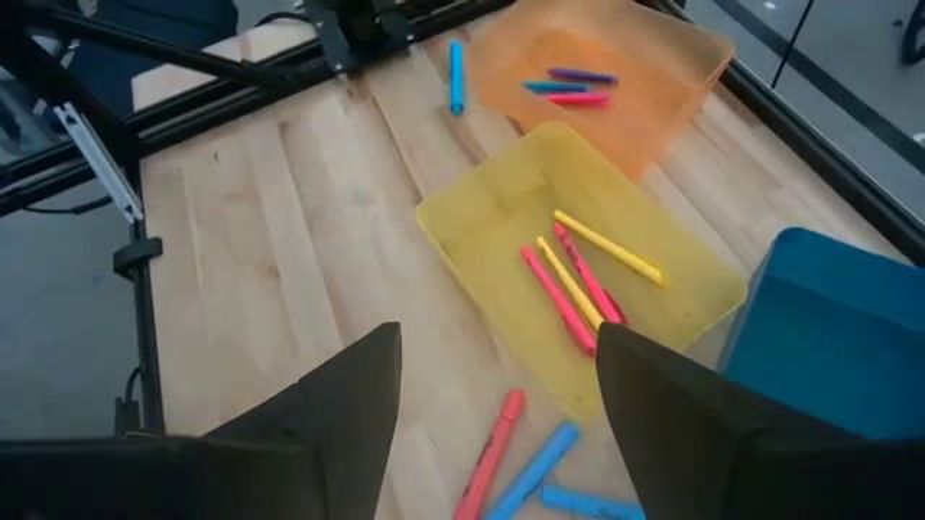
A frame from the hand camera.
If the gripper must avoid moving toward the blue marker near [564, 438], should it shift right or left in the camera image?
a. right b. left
b

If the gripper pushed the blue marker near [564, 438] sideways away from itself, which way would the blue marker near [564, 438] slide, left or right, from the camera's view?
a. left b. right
b

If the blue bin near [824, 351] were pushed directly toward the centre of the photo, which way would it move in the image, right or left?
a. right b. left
b

